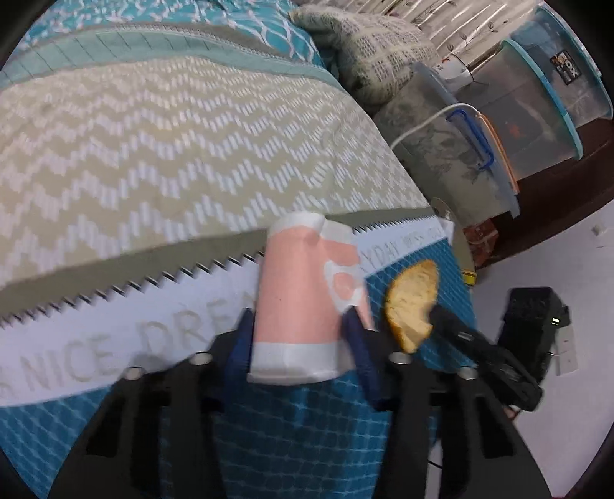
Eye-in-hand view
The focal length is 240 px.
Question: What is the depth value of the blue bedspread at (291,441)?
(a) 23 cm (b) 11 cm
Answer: b

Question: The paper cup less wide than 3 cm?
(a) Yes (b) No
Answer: b

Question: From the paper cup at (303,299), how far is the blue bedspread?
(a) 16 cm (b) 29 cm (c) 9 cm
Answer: c

